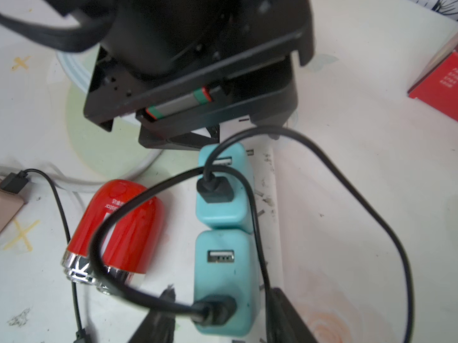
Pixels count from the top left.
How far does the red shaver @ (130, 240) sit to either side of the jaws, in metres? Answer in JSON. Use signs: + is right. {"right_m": -0.062}
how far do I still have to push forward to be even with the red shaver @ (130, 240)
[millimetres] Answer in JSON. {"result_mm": 48}
